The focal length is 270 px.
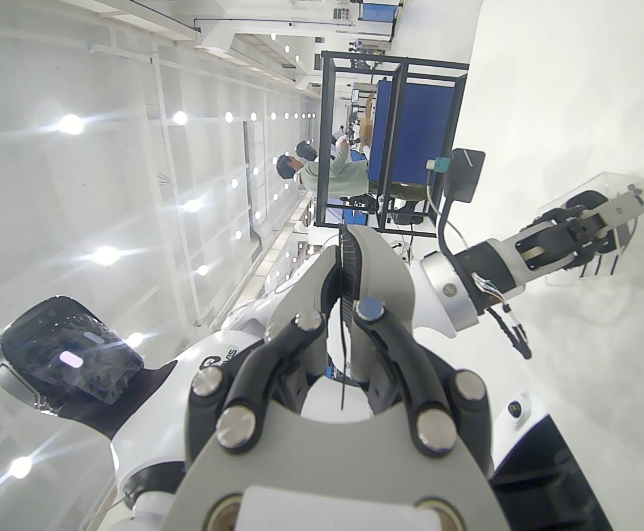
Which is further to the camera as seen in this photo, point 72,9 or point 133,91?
point 133,91

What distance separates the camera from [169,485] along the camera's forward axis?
0.379 metres

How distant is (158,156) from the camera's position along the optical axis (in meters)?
3.867

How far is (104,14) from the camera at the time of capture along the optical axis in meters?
2.703

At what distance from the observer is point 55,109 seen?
2546 mm

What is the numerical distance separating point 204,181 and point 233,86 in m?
2.188

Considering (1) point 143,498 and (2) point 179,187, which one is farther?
(2) point 179,187

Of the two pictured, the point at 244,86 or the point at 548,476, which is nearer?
the point at 548,476

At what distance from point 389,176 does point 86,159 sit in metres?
3.513

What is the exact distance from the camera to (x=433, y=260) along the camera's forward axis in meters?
0.251

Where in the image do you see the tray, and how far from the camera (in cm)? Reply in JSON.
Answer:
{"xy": [602, 181], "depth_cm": 24.8}

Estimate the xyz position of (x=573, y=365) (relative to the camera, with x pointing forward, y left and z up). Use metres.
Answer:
(0.280, -0.273, -0.109)

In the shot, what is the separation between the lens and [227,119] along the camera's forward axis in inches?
204.66

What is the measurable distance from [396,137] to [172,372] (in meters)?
1.340

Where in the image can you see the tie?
[342,374]

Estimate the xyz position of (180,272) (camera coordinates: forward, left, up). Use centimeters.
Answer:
(452.1, 230.9, -11.6)

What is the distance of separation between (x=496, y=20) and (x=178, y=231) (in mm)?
4717

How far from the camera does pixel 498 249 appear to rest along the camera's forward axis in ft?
0.727

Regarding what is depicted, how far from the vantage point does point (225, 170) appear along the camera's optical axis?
5339 millimetres
